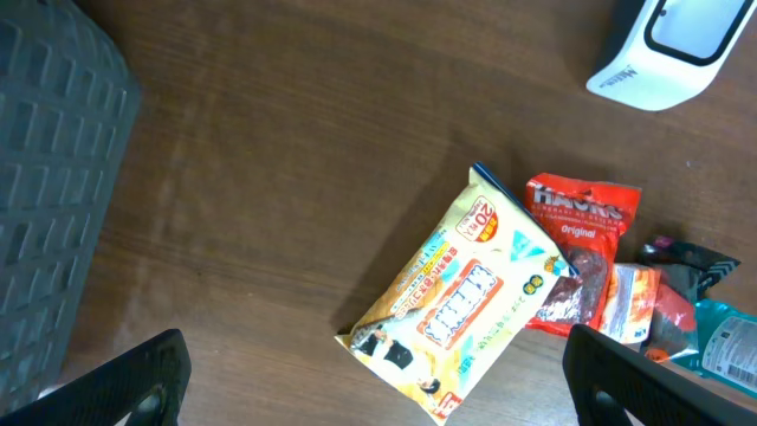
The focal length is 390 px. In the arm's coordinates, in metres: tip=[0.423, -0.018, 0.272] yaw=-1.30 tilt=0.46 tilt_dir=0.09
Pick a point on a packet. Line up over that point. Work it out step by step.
Packet: at (466, 294)
Spot straight below the gripper: (352, 245)
Error right in the image ≈ 0.102 m
Error up in the image ≈ -0.040 m
Image right, in the arm's axes = (cos(yaw), sin(yaw)) = (cos(-1.30), sin(-1.30)) = (0.267, -0.964)
Image up, in the arm's axes = (-sin(yaw), cos(yaw)) = (0.964, 0.267)
Move = error right × image right + error up × image up = 0.102 × (0.267, -0.964) + (-0.040) × (0.964, 0.267) = (-0.011, -0.109) m
Goal = tip + move = (0.423, -0.018) + (-0.011, -0.109) = (0.412, -0.127) m
Distance to move = √((-0.011)² + (-0.109)²) = 0.110 m
Lined up to begin with (within 0.02 m)? 0.110 ≥ 0.02, so no
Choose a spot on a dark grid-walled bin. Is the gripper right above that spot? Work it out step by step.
Dark grid-walled bin: at (69, 90)
Spot straight below the gripper: (352, 245)
Error right in the image ≈ -0.186 m
Error up in the image ≈ 0.111 m
Image right, in the arm's axes = (cos(yaw), sin(yaw)) = (cos(-1.30), sin(-1.30)) = (0.267, -0.964)
Image up, in the arm's axes = (-sin(yaw), cos(yaw)) = (0.964, 0.267)
Move = error right × image right + error up × image up = -0.186 × (0.267, -0.964) + 0.111 × (0.964, 0.267) = (0.057, 0.209) m
Goal = tip + move = (0.423, -0.018) + (0.057, 0.209) = (0.480, 0.191) m
Distance to move = √(0.057² + 0.209²) = 0.217 m
Lined up (within 0.02 m)? 0.217 ≥ 0.02, so no
